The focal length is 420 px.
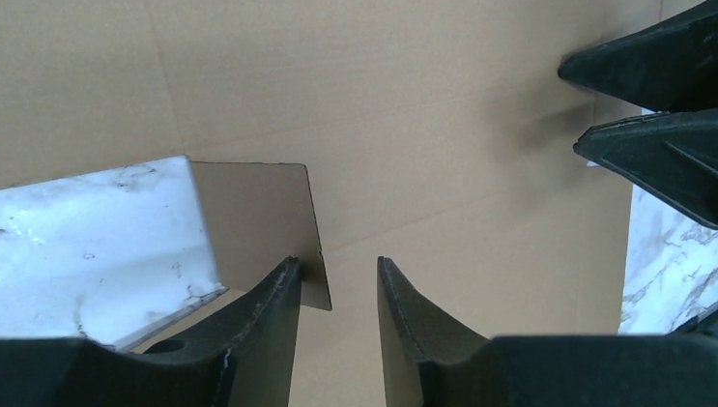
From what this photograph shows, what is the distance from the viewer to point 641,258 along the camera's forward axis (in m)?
0.367

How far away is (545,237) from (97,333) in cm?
26.5

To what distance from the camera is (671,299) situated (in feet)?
1.380

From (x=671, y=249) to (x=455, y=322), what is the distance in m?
0.412

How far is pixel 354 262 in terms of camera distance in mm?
213

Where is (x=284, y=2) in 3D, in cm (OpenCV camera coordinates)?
(-3.0, -8.0, 16.7)

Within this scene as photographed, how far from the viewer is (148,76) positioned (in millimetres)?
150

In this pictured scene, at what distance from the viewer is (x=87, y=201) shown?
149 mm

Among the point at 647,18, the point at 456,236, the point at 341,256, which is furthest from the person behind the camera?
the point at 647,18

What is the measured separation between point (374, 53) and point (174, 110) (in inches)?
3.54

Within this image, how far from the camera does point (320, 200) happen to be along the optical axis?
0.195 meters

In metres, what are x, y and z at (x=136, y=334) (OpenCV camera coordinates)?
(-0.091, 0.053, 0.168)

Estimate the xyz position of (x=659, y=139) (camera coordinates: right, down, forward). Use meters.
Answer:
(0.138, -0.029, 0.192)

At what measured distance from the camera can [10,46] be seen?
13.0 centimetres

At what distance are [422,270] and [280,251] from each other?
0.359ft

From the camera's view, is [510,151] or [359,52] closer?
[359,52]

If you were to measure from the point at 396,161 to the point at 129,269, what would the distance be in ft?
0.420

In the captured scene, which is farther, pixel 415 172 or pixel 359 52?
pixel 415 172

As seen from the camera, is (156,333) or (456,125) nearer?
(156,333)

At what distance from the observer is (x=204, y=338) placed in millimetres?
77

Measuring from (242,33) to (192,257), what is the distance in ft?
0.300

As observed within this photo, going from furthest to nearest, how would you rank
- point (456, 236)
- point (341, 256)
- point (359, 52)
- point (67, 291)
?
point (456, 236) > point (341, 256) > point (359, 52) > point (67, 291)

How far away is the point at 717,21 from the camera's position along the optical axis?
219mm
